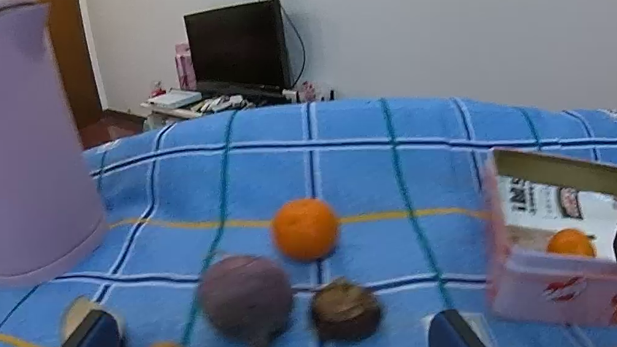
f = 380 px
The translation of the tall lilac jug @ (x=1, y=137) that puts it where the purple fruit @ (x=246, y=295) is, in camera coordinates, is 19cm to the right, 10cm down and 4cm back.
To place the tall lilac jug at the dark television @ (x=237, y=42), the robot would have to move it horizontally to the right in the image.
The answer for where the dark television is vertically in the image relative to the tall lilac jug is up.
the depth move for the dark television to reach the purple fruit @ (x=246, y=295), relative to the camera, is closer
